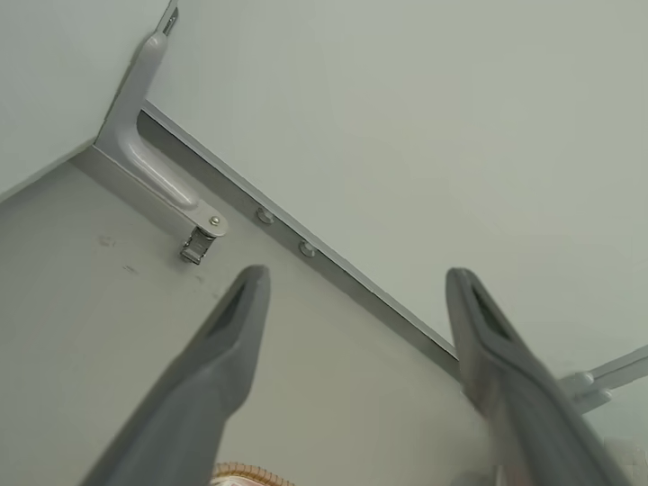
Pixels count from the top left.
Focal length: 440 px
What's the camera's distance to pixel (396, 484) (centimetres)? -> 68.0 centimetres from the camera.
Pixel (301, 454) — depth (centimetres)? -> Around 61.0 centimetres.
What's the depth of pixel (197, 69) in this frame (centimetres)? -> Pixel (197, 69) sits about 64.8 centimetres away.
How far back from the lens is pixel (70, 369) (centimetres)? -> Maybe 49.2 centimetres.
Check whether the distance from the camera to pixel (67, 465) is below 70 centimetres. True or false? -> true
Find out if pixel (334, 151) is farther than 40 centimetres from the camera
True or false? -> true
